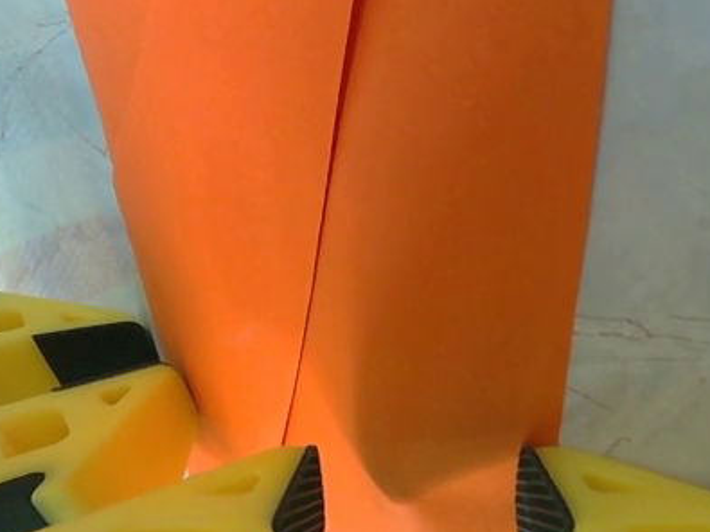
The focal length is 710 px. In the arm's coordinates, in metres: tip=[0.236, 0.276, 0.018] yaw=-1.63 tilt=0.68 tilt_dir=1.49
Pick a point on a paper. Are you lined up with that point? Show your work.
Paper: at (441, 221)
Where the gripper would land, going straight down: (454, 448)
Gap right in the image ≈ -0.002 m
Gap up in the image ≈ 0.035 m
Image right, in the arm's axes = (cos(yaw), sin(yaw)) = (cos(-1.63), sin(-1.63)) = (-0.059, -0.998)
Image up, in the arm's axes = (-sin(yaw), cos(yaw)) = (0.998, -0.059)
Move = gap right × image right + gap up × image up = -0.002 × (-0.059, -0.998) + 0.035 × (0.998, -0.059) = (0.035, 0.000) m
New position = tip + move = (0.236, 0.276) + (0.035, 0.000) = (0.271, 0.276) m
Distance to move = √(0.035² + 0.000²) = 0.035 m
Lined up (within 0.02 m)? 0.035 ≥ 0.02, so no
